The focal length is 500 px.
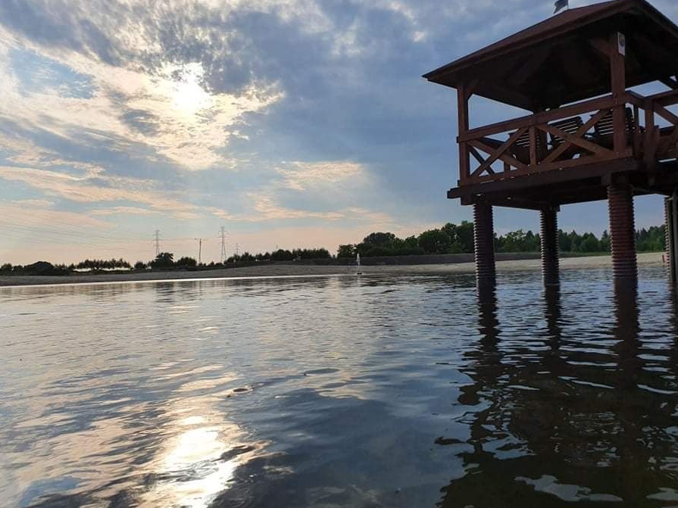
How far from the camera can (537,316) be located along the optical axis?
26.0 ft

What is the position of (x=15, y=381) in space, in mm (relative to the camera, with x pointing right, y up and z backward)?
(-3143, -1237, -4879)

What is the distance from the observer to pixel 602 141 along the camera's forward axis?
12.9m

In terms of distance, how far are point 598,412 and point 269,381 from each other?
261 cm

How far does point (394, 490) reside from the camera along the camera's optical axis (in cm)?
226

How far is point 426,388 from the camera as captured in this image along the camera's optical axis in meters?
3.90

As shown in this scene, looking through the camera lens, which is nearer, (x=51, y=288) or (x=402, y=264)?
(x=51, y=288)

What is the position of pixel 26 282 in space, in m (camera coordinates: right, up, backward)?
(-29.32, -2.63, -46.96)

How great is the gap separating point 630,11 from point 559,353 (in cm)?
1019

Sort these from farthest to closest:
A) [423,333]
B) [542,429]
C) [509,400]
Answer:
[423,333], [509,400], [542,429]

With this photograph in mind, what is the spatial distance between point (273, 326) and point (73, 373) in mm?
3408

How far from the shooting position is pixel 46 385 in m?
4.65

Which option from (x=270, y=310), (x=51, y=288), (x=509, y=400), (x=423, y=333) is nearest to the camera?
(x=509, y=400)

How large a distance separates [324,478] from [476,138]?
13.4 meters

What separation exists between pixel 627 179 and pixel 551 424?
11.1 metres

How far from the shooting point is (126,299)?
1711 centimetres

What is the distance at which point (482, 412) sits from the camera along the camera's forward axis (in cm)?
321

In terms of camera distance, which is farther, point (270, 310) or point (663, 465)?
point (270, 310)

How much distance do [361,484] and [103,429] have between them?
1.94m

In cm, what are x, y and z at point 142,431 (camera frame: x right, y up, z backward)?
(-127, -114, -322)

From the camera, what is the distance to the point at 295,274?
140ft

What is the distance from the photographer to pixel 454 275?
26285mm

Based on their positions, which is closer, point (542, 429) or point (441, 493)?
point (441, 493)
